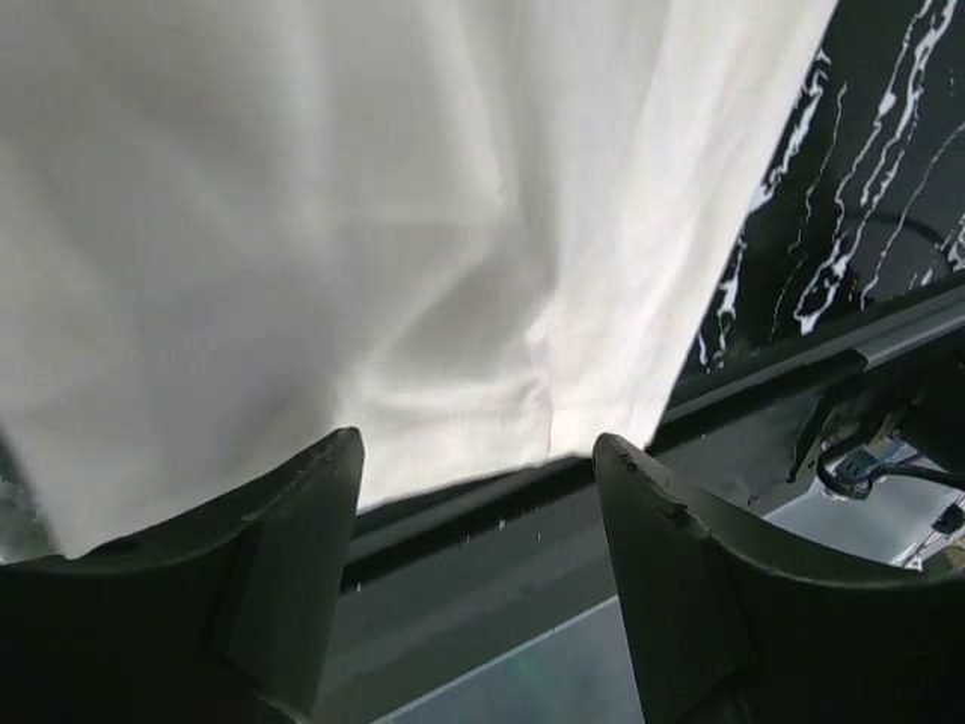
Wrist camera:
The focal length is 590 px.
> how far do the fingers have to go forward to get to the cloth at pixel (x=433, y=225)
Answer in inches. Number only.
1.5
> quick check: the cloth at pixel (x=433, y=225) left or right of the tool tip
left
